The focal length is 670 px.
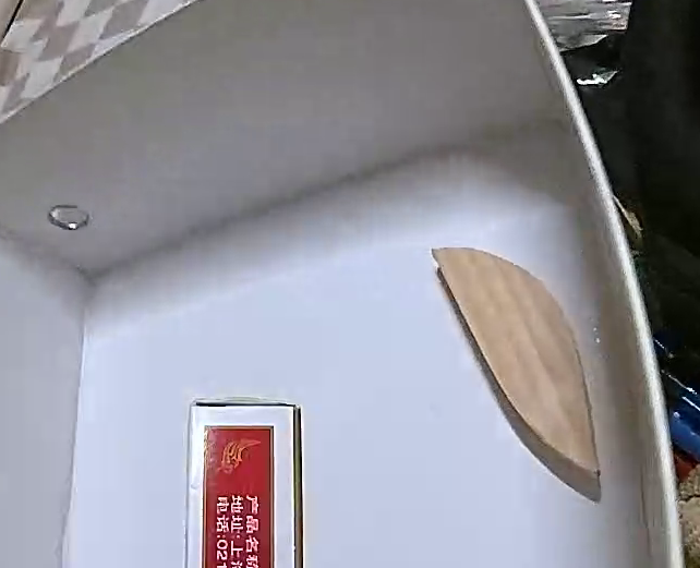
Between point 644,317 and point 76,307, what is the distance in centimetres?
30.1

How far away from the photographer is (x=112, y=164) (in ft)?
0.89

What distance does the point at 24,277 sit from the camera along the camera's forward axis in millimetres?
308

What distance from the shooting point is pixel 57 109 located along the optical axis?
0.24 meters

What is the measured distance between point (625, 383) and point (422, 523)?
8.3 centimetres

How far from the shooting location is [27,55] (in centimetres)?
50.8

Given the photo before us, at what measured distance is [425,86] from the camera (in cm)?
24.2

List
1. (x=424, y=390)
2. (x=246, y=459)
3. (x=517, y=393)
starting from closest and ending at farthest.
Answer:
(x=246, y=459) → (x=517, y=393) → (x=424, y=390)

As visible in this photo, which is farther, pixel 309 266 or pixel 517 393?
pixel 309 266

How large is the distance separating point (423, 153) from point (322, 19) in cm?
8.0

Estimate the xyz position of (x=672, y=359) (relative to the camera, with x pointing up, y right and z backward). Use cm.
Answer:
(-1.5, 8.4, -16.2)

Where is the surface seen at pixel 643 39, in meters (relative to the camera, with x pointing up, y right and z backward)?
(0.068, 0.078, -0.159)

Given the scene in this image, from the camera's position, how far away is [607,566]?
18.2 cm

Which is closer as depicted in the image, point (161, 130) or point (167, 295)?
point (161, 130)

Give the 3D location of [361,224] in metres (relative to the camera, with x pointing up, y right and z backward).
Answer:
(0.025, 0.005, -0.280)

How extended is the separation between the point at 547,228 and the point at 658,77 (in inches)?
3.65

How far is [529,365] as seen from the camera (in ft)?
0.69

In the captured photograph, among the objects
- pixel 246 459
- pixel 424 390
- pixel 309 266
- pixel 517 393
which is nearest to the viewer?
pixel 246 459

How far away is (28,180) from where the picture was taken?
27.2cm

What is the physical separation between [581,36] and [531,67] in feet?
0.08

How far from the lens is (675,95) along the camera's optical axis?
0.505ft

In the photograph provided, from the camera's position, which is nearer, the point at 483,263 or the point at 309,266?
the point at 483,263
